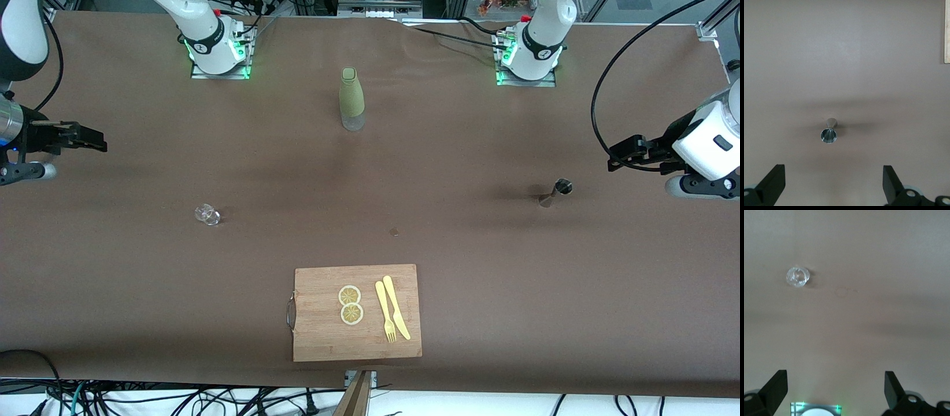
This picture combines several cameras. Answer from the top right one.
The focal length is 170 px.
Where along the depth axis is the jigger located at [829, 133], counting from the camera? Roughly is fine. Answer: 20in.
The jigger located at [829, 133] — left of the gripper or not? (Y/N) Answer: Y.
